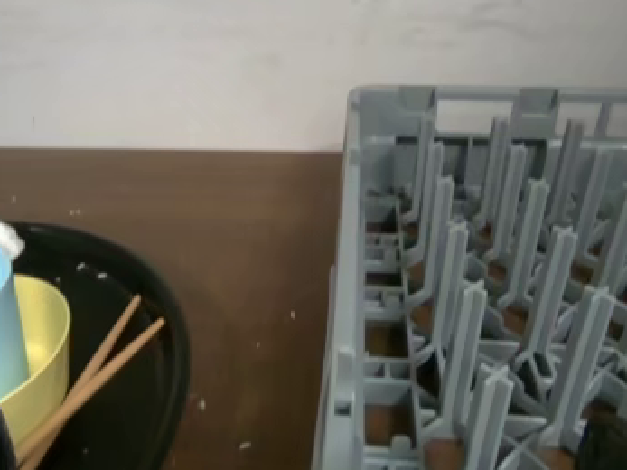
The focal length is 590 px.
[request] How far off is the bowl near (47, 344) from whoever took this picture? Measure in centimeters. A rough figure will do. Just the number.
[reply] 31
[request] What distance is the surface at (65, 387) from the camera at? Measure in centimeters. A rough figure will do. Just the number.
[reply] 30
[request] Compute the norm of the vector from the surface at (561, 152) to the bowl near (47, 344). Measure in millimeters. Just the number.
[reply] 378
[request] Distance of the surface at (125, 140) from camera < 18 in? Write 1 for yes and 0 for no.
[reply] 0
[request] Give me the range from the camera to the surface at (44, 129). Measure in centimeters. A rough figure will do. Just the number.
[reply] 62
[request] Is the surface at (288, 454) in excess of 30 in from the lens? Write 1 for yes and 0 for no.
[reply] 0
